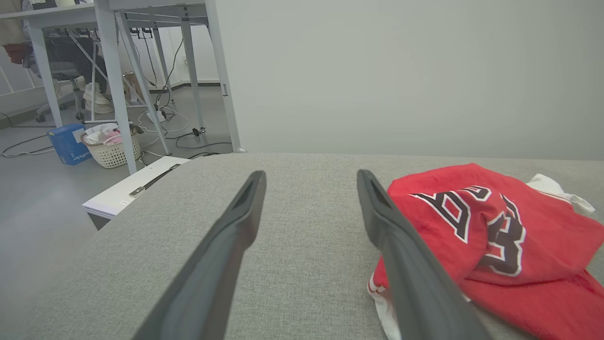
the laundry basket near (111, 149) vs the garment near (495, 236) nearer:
the garment
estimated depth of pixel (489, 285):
19.6 centimeters
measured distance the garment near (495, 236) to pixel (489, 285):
4.8 centimeters
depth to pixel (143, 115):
198.4 centimeters
